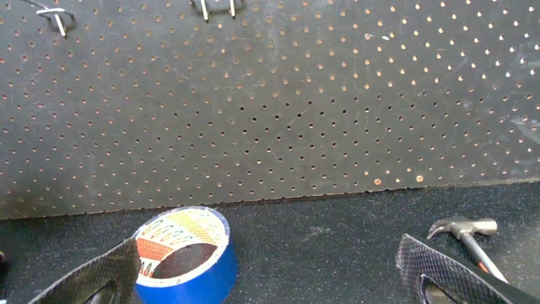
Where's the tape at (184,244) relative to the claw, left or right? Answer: left
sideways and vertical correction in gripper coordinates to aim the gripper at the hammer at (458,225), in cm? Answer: The gripper should go 18.6 cm to the right and 11.6 cm down.
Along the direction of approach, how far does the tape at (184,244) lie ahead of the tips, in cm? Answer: 13.9 cm or so.
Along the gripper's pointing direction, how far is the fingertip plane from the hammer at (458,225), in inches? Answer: Close to 5.4 in.
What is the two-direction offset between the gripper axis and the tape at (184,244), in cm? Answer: The in-plane displacement from the gripper axis to the tape at (184,244) amounts to 9.3 cm to the left and 15.0 cm down.
